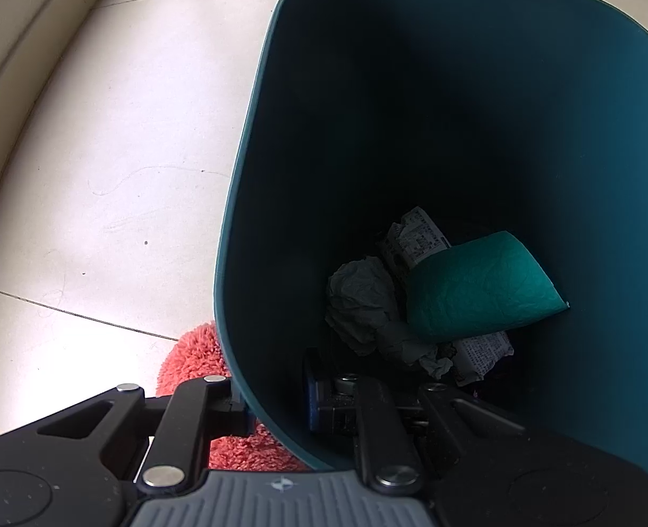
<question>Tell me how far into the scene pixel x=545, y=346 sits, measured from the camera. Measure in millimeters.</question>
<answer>312 millimeters, roughly.</answer>
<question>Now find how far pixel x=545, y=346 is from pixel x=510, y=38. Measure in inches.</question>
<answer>I get 9.9 inches.</answer>
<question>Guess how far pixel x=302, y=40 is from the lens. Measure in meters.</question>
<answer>Roughly 0.164 meters.</answer>
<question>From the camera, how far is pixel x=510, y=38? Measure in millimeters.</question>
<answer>Roughly 196 millimeters.</answer>
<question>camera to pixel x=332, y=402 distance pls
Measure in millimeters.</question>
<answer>Approximately 106 millimeters.</answer>
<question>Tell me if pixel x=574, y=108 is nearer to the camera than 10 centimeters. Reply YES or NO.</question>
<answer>NO</answer>
